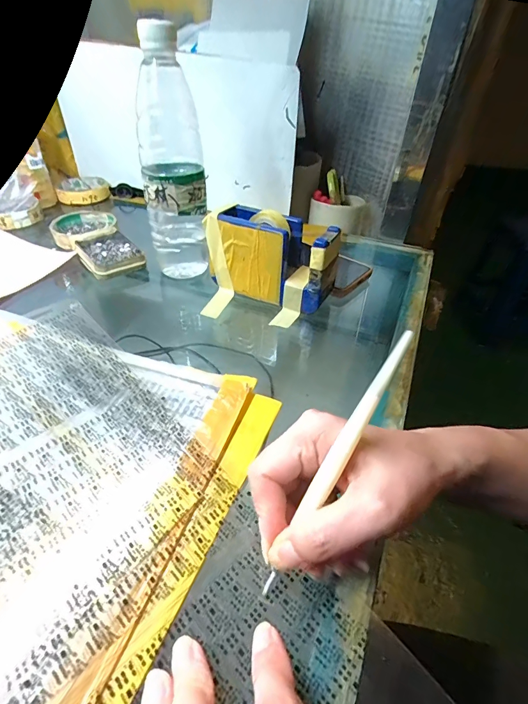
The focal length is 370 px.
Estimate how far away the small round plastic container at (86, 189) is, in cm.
64.8
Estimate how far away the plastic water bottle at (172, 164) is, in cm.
37.8
